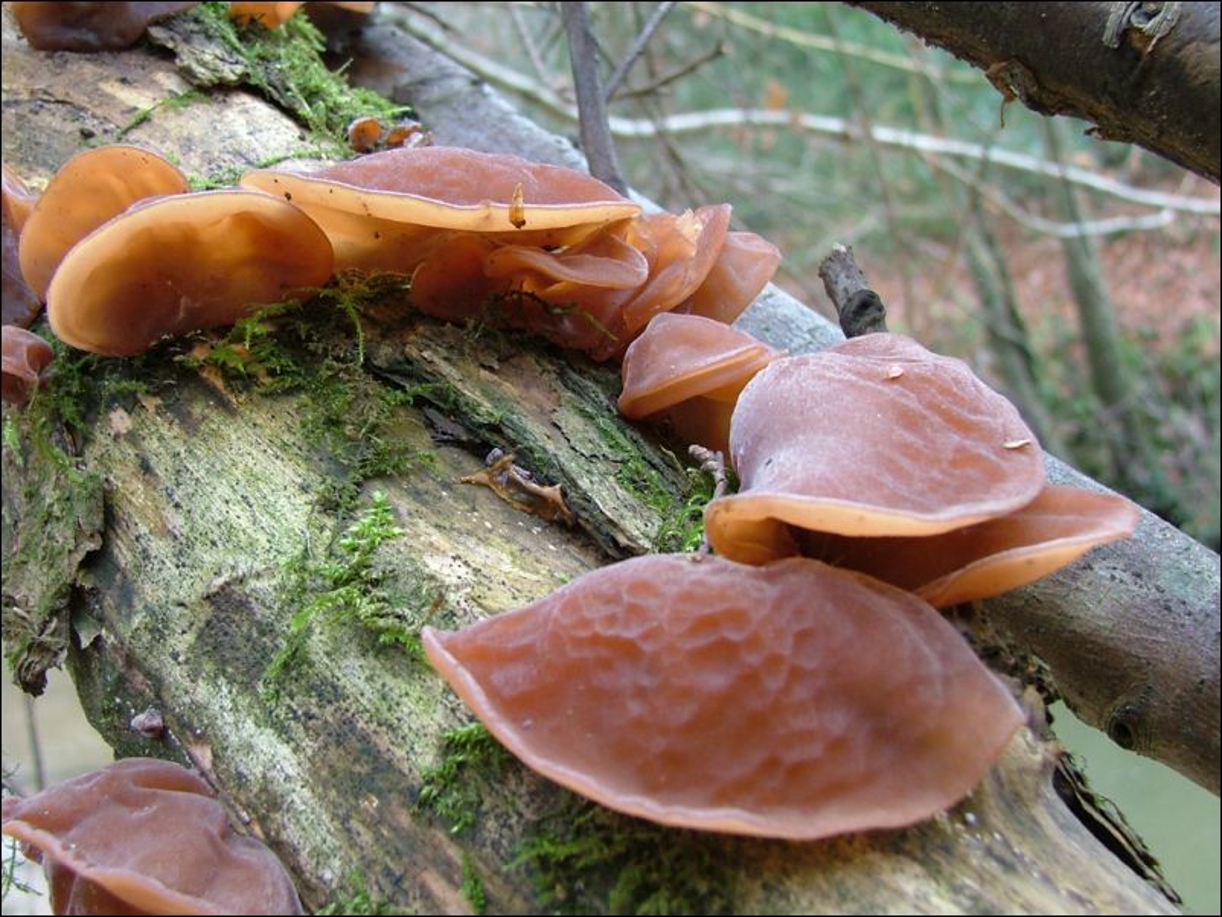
From the camera's point of view, is the orange-brown fungus cap at <738, 696> or the surface at <1128, 571> farther away?
a) the orange-brown fungus cap at <738, 696> b) the surface at <1128, 571>
b
How far apart, point to point, are the orange-brown fungus cap at <738, 696> and the surface at <1128, 571>?
a) 0.070 m b) 0.032 m
a
What's the camera depth reading for the surface at <431, 378>?
a) 0.231 m b) 0.117 m
a
In this photo, does the surface at <151, 308> lie less than 0.5 m from the point the shot was taken from?
a) No b) Yes
b
I want to know how far the surface at <913, 413> is from the camera.
a) 0.112 m b) 0.323 m c) 0.190 m d) 0.066 m
c
I'm wondering how far the surface at <431, 378> is from the surface at <151, 308>.
a) 0.023 m b) 0.040 m
b
